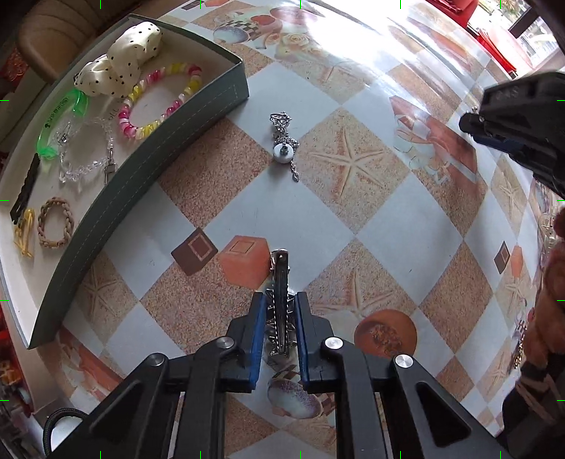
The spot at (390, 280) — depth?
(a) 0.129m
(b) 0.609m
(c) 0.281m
(a) 0.129m
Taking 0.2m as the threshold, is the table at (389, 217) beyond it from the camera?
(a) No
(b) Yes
(a) No
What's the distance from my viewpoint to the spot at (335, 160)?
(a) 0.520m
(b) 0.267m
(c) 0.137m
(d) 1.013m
(c) 0.137m
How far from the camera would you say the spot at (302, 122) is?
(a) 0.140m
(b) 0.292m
(a) 0.140m
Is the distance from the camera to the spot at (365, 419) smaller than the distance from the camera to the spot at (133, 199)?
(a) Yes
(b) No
(a) Yes
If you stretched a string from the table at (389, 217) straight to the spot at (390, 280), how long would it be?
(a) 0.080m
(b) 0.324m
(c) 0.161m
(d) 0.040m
(d) 0.040m
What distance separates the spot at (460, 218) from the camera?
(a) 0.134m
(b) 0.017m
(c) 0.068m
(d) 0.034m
(a) 0.134m
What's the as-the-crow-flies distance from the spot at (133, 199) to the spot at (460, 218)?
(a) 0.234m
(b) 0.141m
(a) 0.234m
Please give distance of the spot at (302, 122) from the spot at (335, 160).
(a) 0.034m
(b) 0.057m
(a) 0.034m
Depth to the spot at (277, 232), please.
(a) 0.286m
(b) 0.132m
(b) 0.132m
